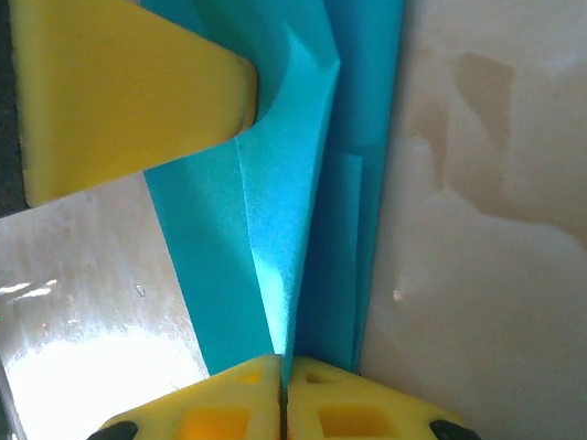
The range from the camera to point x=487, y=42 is 7 cm.
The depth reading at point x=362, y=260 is 8 cm.
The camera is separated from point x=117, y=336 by 16 cm.
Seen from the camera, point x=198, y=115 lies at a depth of 8 cm.
